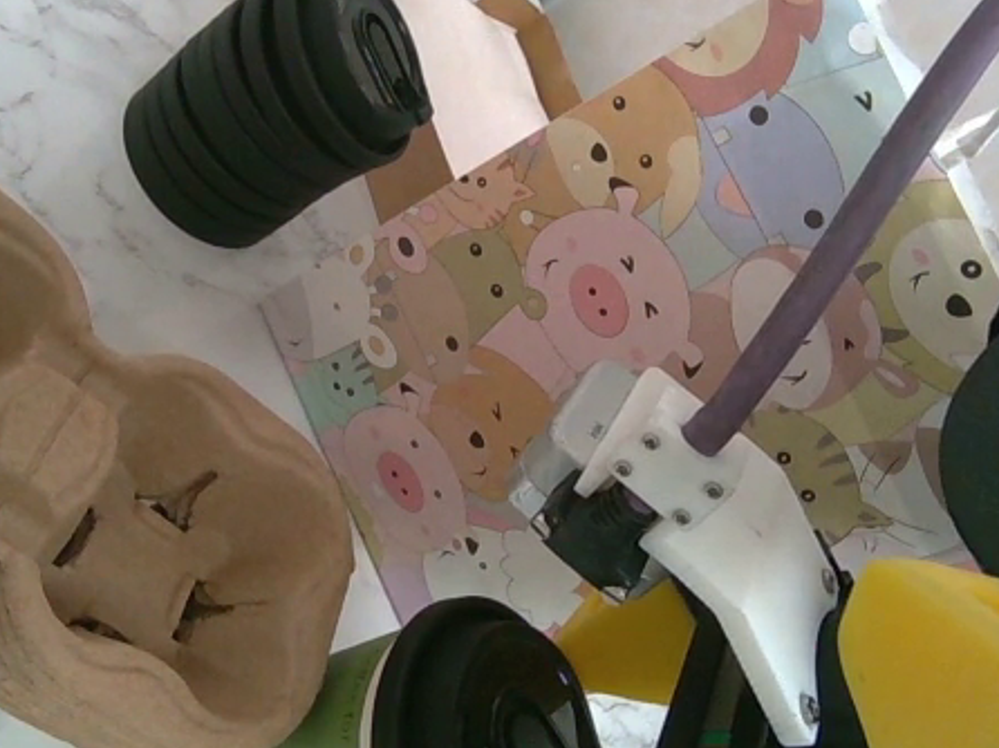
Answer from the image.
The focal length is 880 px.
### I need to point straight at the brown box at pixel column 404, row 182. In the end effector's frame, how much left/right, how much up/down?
Move the gripper 0.5 cm left and 10.2 cm down.

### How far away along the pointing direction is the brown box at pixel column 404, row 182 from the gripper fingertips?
The brown box at pixel column 404, row 182 is 40.0 cm ahead.

